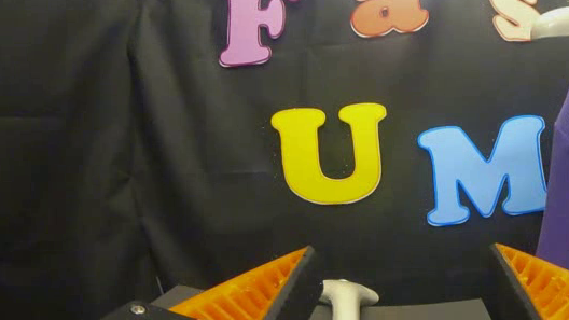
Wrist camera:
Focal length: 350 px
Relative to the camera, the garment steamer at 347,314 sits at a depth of 409 mm.
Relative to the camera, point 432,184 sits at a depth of 844 mm.
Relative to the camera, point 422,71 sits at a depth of 858 mm.
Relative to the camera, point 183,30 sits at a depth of 1005 mm.
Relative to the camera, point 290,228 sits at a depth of 932 mm.
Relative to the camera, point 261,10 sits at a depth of 977 mm.
